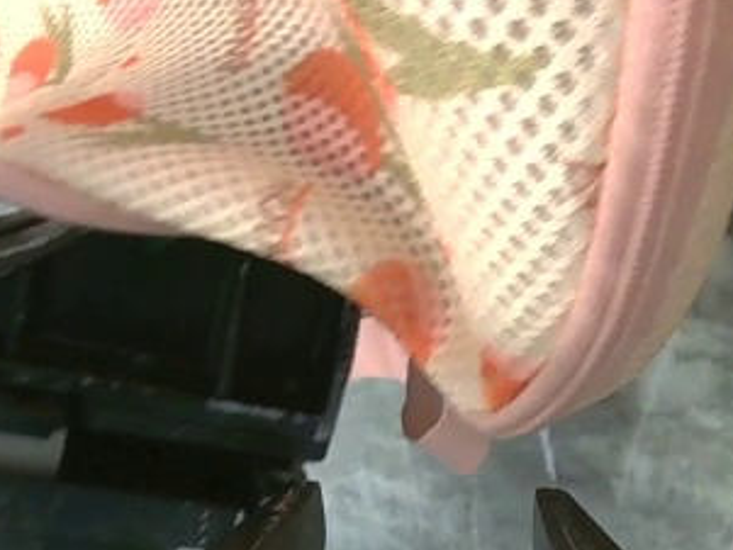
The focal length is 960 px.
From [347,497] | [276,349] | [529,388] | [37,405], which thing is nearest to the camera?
[529,388]

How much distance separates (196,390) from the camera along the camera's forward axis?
0.611 feet

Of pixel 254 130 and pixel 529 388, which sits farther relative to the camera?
pixel 254 130

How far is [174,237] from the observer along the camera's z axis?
0.624ft

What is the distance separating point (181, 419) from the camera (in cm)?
18.4

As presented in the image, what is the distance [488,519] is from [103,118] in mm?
151

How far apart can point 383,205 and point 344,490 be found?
20.9 cm

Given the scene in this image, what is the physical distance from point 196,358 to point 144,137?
0.142 ft

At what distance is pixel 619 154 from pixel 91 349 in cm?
11.9

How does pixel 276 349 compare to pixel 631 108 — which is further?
pixel 276 349

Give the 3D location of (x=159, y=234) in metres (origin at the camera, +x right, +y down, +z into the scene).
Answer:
(-0.039, -0.007, 0.189)

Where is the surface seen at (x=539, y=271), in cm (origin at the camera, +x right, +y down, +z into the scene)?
(2.2, 0.0, 11.9)

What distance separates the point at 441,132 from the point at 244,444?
3.55 inches

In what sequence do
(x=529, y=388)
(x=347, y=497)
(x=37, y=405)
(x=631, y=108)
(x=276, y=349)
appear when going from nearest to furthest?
(x=631, y=108) → (x=529, y=388) → (x=37, y=405) → (x=276, y=349) → (x=347, y=497)

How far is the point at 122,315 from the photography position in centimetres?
19.0

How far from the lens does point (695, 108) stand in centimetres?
10.0

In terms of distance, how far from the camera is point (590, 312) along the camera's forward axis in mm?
115

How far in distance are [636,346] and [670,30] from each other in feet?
0.14

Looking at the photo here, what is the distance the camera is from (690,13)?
0.10 meters

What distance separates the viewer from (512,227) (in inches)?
4.66

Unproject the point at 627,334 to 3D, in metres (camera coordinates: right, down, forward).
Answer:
(0.033, 0.007, 0.117)

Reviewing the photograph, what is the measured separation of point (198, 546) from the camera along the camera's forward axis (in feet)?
0.61

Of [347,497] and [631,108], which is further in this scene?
[347,497]
